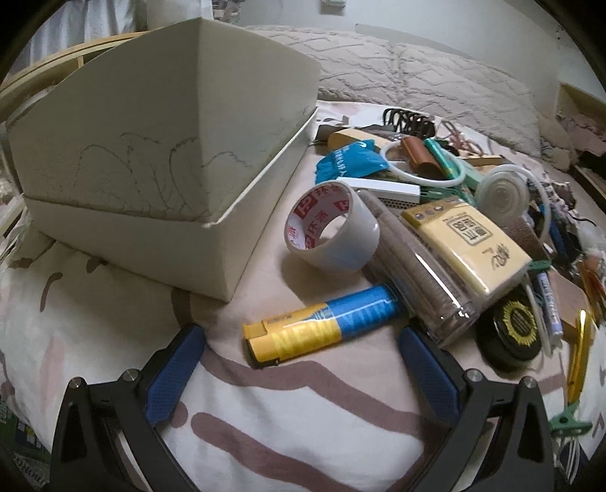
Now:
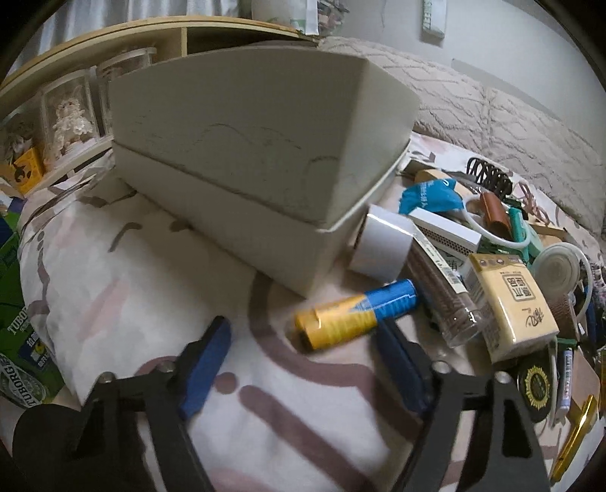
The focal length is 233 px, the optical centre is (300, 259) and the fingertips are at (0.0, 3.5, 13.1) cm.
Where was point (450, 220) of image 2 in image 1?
[376, 179]
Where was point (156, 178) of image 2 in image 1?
[60, 221]
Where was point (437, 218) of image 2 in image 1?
[363, 181]
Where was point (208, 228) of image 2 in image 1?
[116, 258]
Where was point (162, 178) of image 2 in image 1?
[65, 221]
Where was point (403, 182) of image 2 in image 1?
[317, 151]
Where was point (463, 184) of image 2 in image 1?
[379, 136]
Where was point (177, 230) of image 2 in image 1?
[93, 268]
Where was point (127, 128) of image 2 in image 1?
[30, 178]
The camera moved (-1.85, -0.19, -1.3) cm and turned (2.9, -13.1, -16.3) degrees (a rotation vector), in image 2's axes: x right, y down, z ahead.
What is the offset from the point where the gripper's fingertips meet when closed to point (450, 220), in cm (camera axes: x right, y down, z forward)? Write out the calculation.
Same point in image 1: (376, 179)
Lens distortion: too large to triangulate
Depth ≈ 17.3 cm
Right of the camera ≈ 13.2 cm
Down from the camera ≈ -3.5 cm
From the fingertips = (right, down, depth) - fingertips = (13.2, -3.5, 17.3) - (0.0, 3.5, 13.1) = (13.2, -7.0, 4.2) cm
Is that point where the fingertips would close? no
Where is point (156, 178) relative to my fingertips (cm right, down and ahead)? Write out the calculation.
Same point in image 1: (60, 221)
Lens distortion: too large to triangulate
Depth ≈ 14.4 cm
Right of the camera ≈ -11.0 cm
Down from the camera ≈ -6.2 cm
From the fingertips = (right, down, depth) - fingertips = (-11.0, -6.2, 14.4) - (0.0, 3.5, 13.1) = (-11.0, -9.7, 1.3) cm
Is that point where the fingertips would close? no
